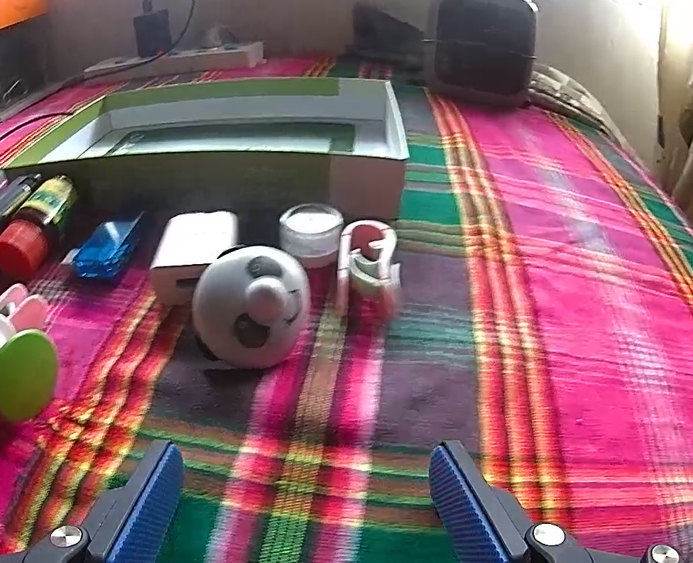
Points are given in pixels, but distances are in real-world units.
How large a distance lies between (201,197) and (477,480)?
0.193m

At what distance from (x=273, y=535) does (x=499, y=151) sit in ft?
1.024

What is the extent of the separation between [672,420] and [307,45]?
2.080 ft

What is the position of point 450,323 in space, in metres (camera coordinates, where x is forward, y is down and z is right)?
(0.172, 0.016, 0.042)

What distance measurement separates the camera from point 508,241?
22.1cm

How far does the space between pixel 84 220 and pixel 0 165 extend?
0.206 meters

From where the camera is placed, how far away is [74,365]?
0.467 feet

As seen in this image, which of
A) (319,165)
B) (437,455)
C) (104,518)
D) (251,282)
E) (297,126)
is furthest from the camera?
(297,126)

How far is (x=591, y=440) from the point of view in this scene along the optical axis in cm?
13.1

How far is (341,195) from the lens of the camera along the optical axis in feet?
0.724

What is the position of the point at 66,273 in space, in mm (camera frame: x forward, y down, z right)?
(184, -8, -137)

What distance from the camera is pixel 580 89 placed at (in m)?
0.495

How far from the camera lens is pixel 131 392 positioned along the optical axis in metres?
0.136

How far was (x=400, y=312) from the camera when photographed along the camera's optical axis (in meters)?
0.175

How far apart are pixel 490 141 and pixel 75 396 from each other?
1.117ft

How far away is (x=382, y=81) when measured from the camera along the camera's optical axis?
314mm

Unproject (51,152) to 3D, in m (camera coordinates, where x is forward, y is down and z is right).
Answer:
(0.254, -0.101, -0.208)

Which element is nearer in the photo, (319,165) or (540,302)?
(540,302)

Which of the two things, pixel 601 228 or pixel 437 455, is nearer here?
pixel 437 455

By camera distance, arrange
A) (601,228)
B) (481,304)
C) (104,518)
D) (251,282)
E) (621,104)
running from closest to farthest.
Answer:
(104,518), (251,282), (481,304), (601,228), (621,104)

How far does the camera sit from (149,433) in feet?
0.408

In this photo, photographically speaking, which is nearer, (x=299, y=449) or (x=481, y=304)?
(x=299, y=449)

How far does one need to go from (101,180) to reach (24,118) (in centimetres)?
37.7
